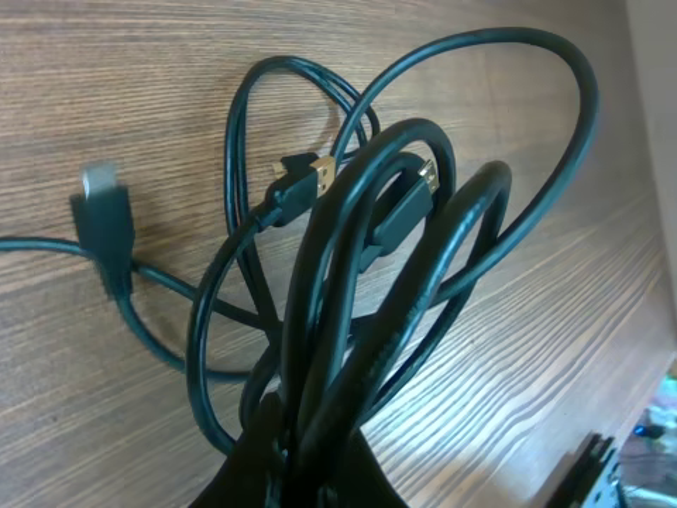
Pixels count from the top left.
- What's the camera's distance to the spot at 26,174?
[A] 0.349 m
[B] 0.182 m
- [B] 0.182 m
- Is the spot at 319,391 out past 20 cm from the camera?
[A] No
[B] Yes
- [A] No
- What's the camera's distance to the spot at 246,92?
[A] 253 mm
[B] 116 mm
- [A] 253 mm
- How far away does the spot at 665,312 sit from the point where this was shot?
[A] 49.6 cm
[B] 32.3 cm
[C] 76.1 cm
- [C] 76.1 cm
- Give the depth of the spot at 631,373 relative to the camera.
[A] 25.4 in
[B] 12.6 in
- [A] 25.4 in
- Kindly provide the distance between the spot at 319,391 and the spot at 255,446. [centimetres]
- 1.6 cm
